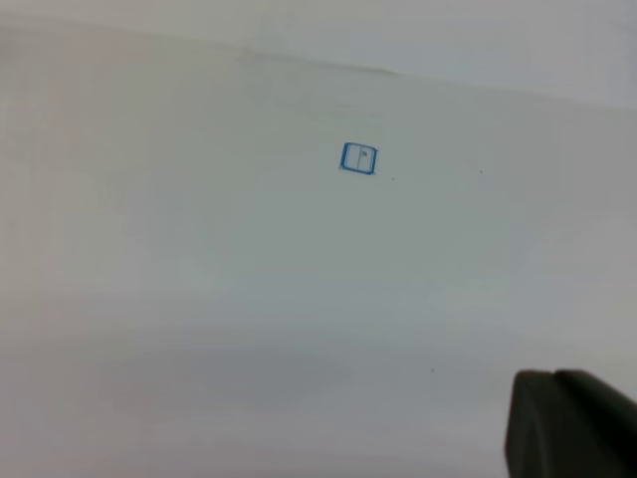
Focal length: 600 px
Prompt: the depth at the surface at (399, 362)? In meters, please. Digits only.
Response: 0.33

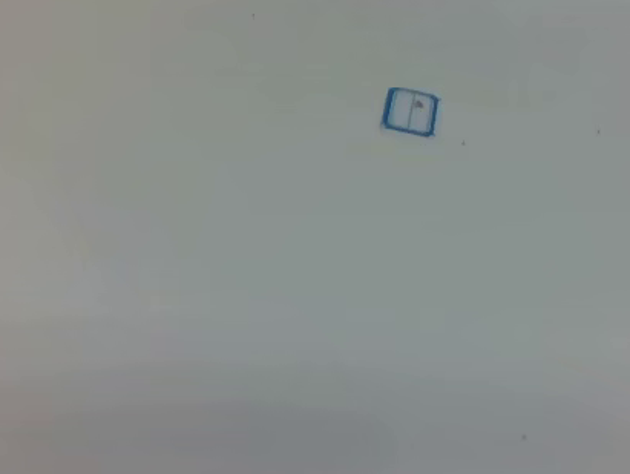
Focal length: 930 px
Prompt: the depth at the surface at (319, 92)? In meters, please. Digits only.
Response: 0.46

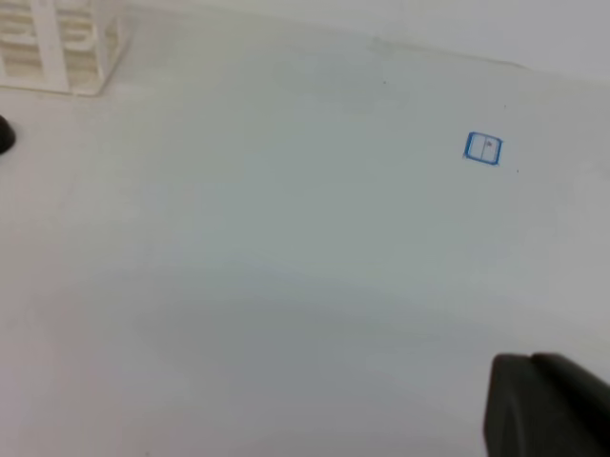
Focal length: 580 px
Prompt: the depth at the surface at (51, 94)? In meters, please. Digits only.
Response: 0.42

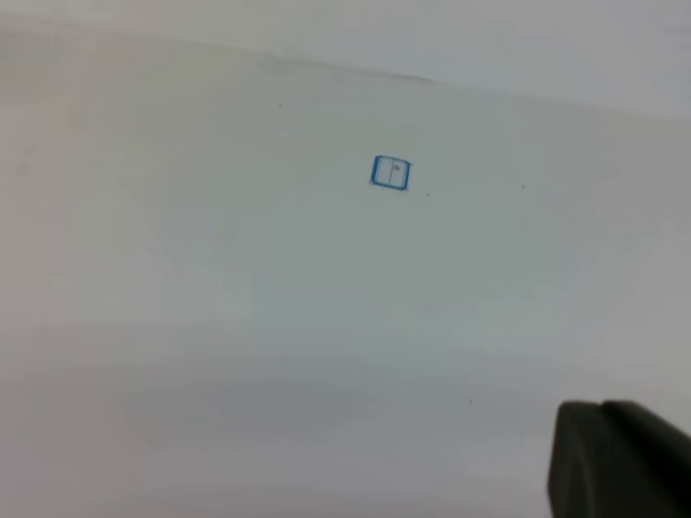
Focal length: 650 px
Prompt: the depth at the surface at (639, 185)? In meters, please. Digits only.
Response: 0.52

